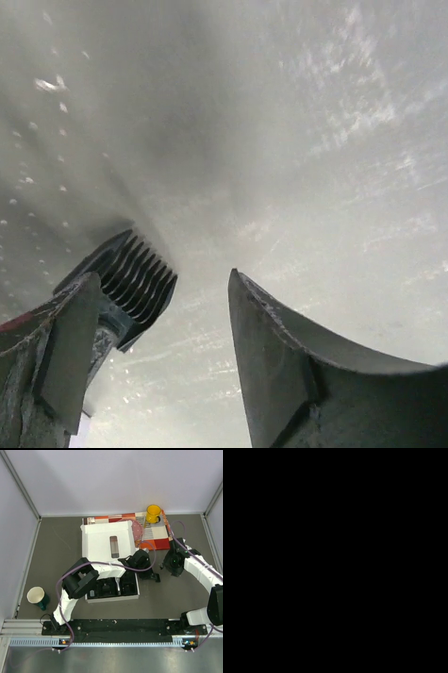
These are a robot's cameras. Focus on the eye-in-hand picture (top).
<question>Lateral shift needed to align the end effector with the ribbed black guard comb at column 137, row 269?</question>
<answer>Best guess: 1.4cm to the left.</answer>
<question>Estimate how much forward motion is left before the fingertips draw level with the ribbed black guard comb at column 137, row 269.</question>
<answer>Looks like 2.2cm.</answer>
